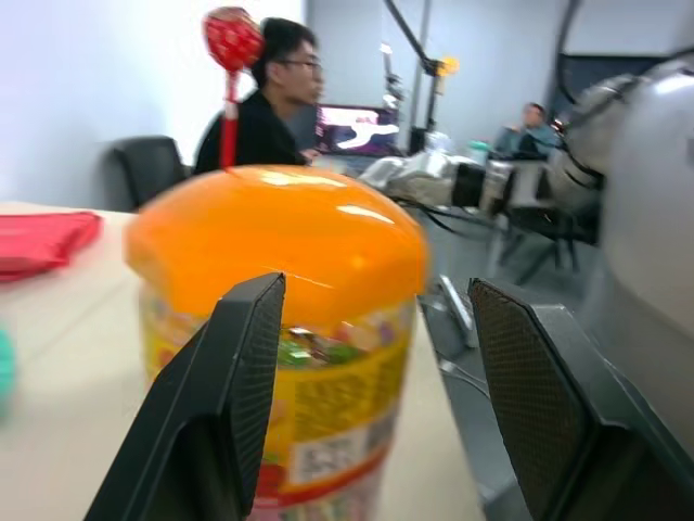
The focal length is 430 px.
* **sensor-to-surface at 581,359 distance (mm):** 65
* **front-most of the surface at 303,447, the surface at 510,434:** surface at 510,434
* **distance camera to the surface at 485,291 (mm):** 98
